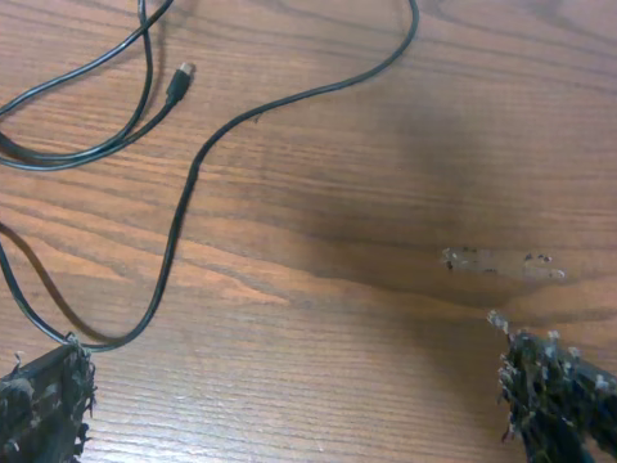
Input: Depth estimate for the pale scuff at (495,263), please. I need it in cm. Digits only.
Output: 27.7
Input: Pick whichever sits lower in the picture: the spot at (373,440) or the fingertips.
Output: the spot at (373,440)
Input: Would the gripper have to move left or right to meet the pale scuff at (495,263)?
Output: right
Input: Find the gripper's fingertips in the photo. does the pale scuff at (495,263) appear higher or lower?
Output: higher
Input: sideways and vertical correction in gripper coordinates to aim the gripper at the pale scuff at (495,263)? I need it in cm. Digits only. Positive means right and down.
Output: [13.9, 6.4]
